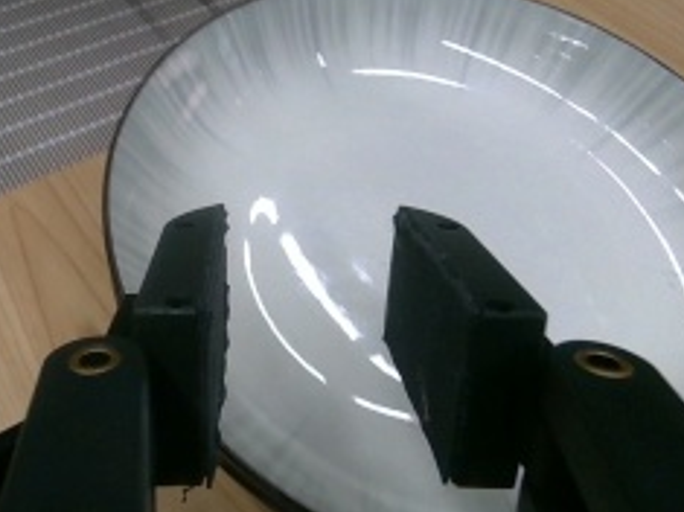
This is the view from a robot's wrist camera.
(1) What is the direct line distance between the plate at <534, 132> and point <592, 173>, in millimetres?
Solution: about 22 millimetres
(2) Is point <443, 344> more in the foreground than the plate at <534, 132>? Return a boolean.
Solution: true
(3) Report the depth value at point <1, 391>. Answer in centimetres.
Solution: about 15.2 centimetres
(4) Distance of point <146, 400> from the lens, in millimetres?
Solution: about 63 millimetres
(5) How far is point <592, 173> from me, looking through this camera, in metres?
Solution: about 0.213 metres
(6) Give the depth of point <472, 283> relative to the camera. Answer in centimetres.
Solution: about 8.0 centimetres
